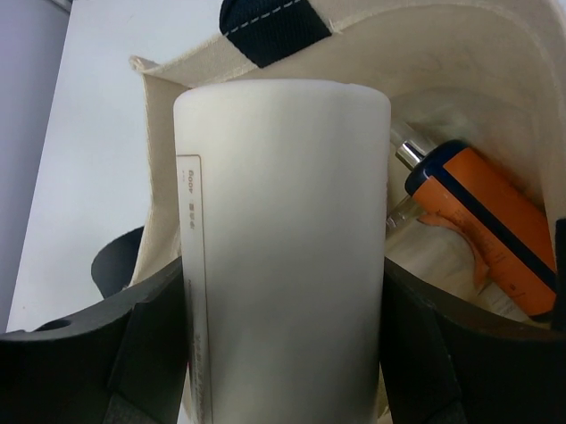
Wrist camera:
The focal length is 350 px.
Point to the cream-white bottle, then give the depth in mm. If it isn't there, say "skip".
284,203, 84 millimeters
